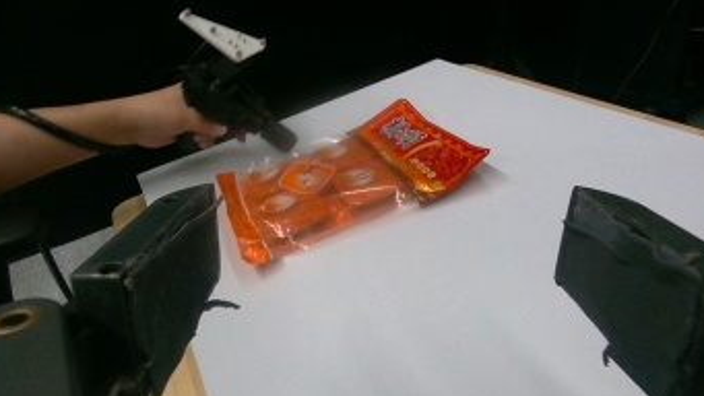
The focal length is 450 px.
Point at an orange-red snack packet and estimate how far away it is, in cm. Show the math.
Location: (397, 161)
Edges: (230, 218), (452, 136)
Apparent span = √((452 − 230)² + (218 − 136)²) = 237 px
Physical span ≈ 24.9 cm
Distance from the camera = focal length × physical span ÷ apparent span = 450 × 24.9 ÷ 237 = 47.3 cm
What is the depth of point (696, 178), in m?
0.385
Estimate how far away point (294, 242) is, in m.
0.417
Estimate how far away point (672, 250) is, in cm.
6.8
